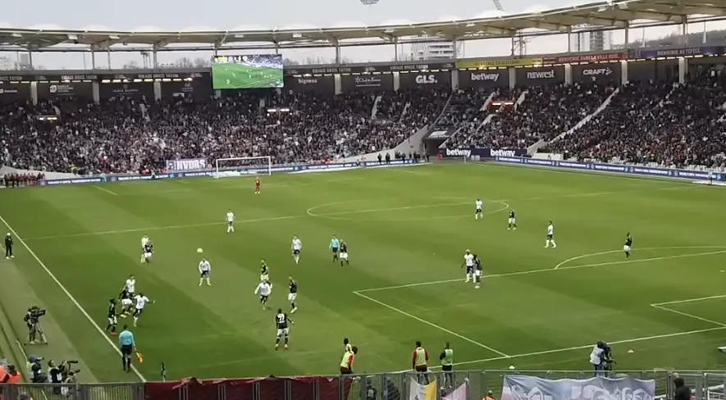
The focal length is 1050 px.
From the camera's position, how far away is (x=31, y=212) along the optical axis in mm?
60267

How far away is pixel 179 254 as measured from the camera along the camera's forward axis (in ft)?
144

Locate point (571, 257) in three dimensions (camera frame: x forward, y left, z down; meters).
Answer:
(40.51, -8.08, 2.24)

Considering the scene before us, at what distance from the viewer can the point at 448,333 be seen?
29.5m

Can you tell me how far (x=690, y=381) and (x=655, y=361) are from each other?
4051 mm

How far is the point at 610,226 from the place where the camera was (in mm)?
48473

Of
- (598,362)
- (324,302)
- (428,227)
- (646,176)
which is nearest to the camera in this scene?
(598,362)

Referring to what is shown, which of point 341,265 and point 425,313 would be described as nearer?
point 425,313

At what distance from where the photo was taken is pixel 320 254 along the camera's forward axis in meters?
42.7

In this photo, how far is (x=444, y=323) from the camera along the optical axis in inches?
1205

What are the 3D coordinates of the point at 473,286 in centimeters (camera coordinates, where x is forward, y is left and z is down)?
(3556, -377, 295)

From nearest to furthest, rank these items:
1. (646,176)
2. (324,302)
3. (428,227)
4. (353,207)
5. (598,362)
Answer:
(598,362)
(324,302)
(428,227)
(353,207)
(646,176)

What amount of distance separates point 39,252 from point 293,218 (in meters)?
14.0

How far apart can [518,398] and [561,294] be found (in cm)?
1489

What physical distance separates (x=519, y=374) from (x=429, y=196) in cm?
4379

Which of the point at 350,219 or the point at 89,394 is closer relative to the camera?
the point at 89,394

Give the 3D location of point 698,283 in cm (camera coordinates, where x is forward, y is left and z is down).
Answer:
(3512, -1128, 280)

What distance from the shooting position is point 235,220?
5468 cm

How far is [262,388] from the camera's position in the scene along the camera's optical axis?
13.2m

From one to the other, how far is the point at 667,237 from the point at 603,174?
31.0 m

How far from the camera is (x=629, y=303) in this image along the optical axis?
32408 mm

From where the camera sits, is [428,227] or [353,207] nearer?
[428,227]

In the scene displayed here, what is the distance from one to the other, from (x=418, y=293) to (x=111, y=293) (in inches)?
415
